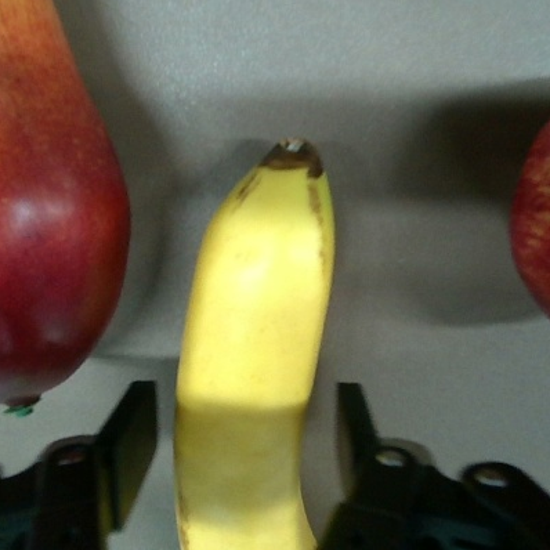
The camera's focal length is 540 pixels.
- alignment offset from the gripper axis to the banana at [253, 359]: 0.5 centimetres right, then 3.4 centimetres up
